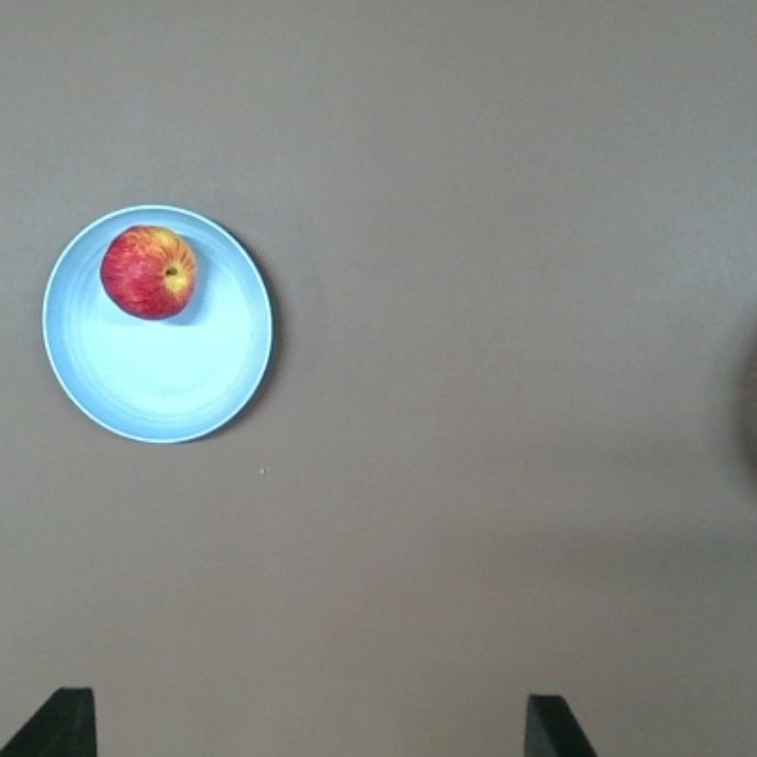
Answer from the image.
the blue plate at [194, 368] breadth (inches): 7.9
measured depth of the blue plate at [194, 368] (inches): 25.1
